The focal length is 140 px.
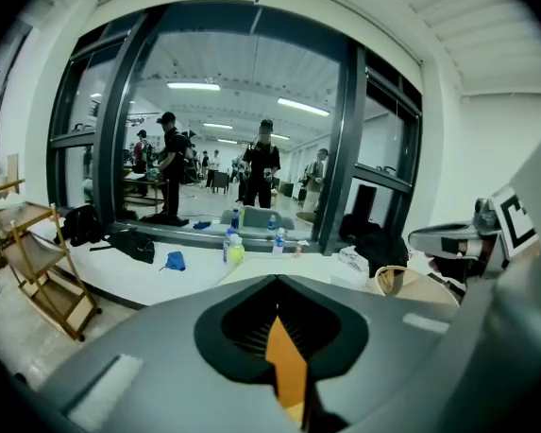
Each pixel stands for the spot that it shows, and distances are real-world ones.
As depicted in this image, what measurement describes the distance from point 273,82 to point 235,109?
201.7 centimetres

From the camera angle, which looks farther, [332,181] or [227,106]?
[227,106]

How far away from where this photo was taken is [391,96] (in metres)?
0.716

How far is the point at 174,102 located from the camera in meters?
3.244

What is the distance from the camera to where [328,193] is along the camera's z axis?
3.282ft

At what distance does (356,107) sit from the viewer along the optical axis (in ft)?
2.293

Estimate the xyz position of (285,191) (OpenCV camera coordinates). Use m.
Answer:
(0.591, -0.990, 5.523)

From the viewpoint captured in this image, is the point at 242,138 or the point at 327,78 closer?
the point at 327,78

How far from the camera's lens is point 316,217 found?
3.696 ft

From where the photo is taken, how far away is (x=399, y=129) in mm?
1013

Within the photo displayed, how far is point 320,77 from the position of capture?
5.985 ft

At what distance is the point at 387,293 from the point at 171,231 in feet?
5.190

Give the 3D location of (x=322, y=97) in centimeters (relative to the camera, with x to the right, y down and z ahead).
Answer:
(111.3, -260.7, 242.2)

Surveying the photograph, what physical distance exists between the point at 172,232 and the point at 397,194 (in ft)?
6.695

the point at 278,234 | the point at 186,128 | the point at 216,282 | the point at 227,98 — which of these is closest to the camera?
the point at 216,282

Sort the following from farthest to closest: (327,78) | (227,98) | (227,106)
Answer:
(227,106) → (227,98) → (327,78)

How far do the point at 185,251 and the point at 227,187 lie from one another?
176.28 inches

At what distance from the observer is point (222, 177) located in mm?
4795

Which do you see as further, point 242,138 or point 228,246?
point 242,138

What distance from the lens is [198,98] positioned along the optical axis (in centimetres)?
312.6

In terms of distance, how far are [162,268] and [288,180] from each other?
5.332 m

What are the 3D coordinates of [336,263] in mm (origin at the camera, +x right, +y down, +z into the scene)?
(458, 333, 916)

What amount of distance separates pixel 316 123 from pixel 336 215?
4316mm
